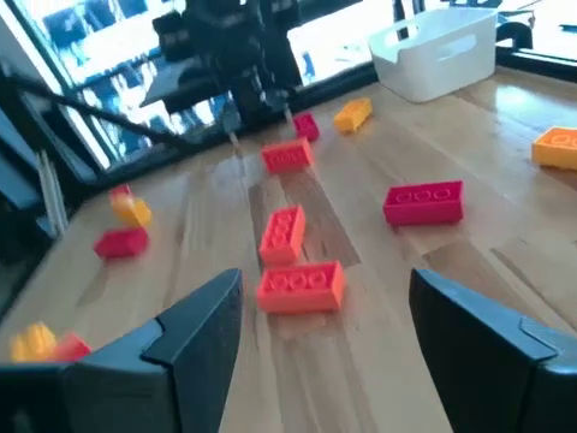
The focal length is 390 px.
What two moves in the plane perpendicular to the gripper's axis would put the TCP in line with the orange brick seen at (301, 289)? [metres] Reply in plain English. Aligning the claw with the orange brick seen at (301, 289) in the end effector's frame takes 0.005 metres to the left and 0.100 metres down.
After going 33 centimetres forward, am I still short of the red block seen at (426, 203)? no
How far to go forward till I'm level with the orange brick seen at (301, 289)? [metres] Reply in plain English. In the pointing direction, the distance still to close between the jaws and the orange brick seen at (301, 289) is 0.165 metres.
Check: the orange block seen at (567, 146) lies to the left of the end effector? no
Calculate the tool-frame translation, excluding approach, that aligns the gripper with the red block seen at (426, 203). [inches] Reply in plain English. To center the red block seen at (426, 203) on the tool axis, the gripper moves 3.9 inches to the right and 1.9 inches down.
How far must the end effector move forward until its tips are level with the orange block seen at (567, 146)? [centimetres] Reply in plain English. The fingertips would draw even with the orange block seen at (567, 146) after a forward move of 23.4 centimetres.
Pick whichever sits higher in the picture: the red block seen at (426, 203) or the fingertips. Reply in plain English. The red block seen at (426, 203) is higher in the picture.
